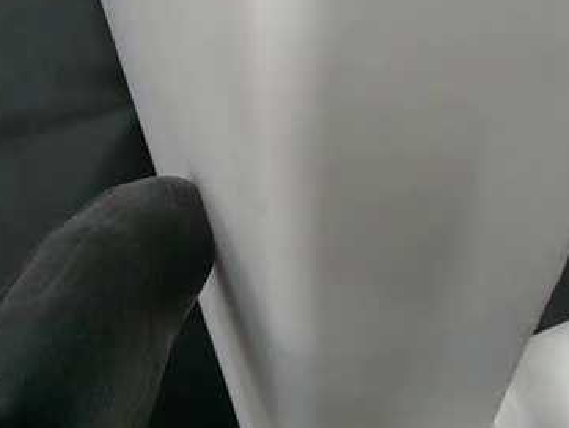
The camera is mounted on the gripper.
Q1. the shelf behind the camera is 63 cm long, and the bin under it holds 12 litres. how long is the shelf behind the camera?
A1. the shelf is 63 cm long.

Q2. Tell me the distance between the camera and the spot at pixel (495, 397). (in centimeters)
A2. 9.8

Q3. Tell me the distance between the camera and the spot at pixel (69, 167). (in centimeters)
A3. 24.7

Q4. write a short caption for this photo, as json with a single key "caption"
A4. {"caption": "a dark, rounded fingertip close up against a smooth pale surface"}

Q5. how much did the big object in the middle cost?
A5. i can't tell what it cost from a photo.

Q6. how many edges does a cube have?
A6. a cube has 12 edges.

Q7. Looking at this photo, what's the depth of the spot at pixel (318, 332) (centimeters)?
A7. 7.5

Q8. Need depth of the point at (389, 95) from the camera. (in centimeters)
A8. 5.5

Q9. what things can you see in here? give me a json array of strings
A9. ["large pale grey surface with a soft vertical ridge", "dark rounded gripper finger", "white object at the lower right corner", "dark background"]

